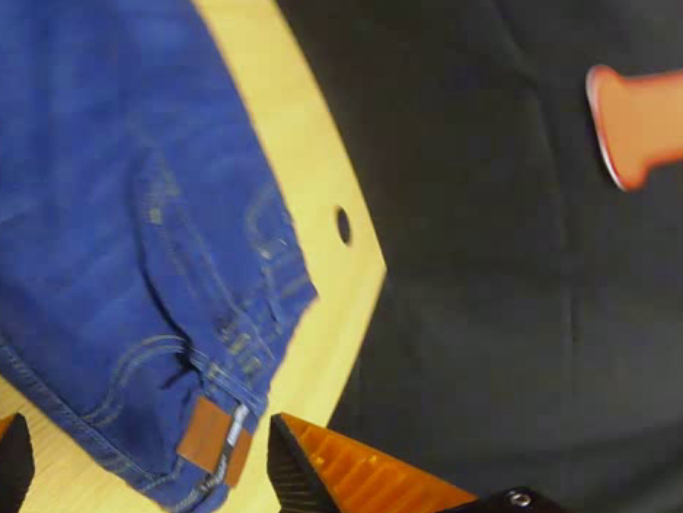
Between the jeans at column 25, row 128 and the spot at column 401, row 385, how far is it? Answer: Approximately 69.8 cm
Between the spot at column 449, row 267 and the spot at column 182, row 395, how far is it? Answer: Approximately 57.7 cm
Between the spot at column 227, row 72 and the spot at column 3, row 319, how far is it? Answer: Approximately 31.9 cm
Between the spot at column 306, row 83 and the spot at column 309, row 376, how far is it? Answer: Approximately 42.9 cm
What distance is the jeans at column 25, row 128 from the camera at? Answer: Approximately 16.2 cm
Guess how far the spot at column 401, row 385 is from the lens. Answer: Approximately 74.3 cm
Camera distance of the spot at column 449, row 267? Answer: Approximately 73.8 cm
